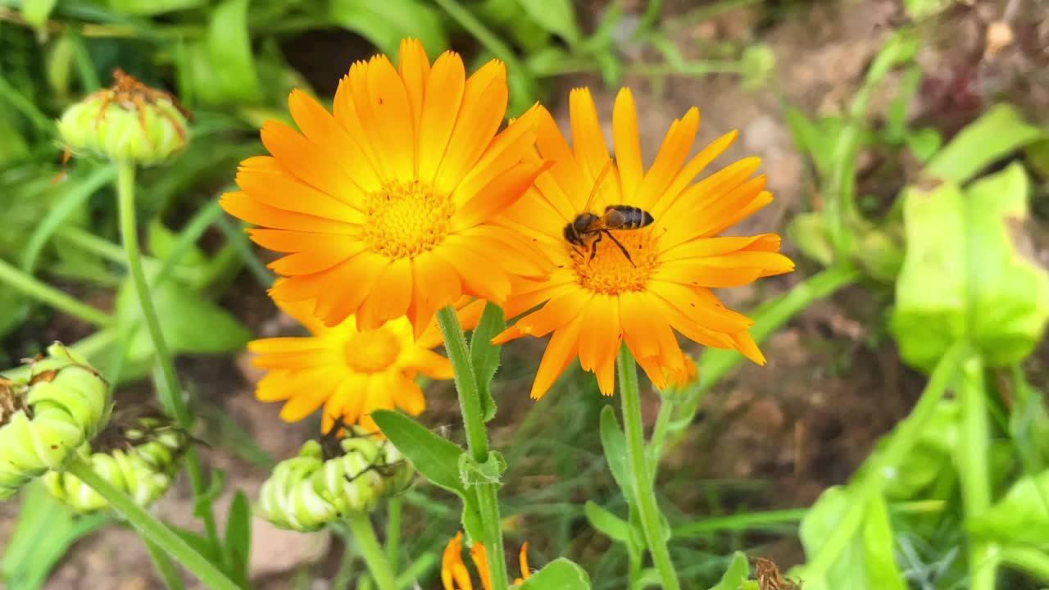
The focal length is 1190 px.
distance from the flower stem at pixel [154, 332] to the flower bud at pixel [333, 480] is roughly 1.8 inches
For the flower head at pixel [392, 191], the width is 1.8 inches.
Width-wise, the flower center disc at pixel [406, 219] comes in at 0.6 inches.
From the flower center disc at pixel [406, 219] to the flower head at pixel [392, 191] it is 0.2 inches.
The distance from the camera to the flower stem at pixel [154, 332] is 8.9 inches.
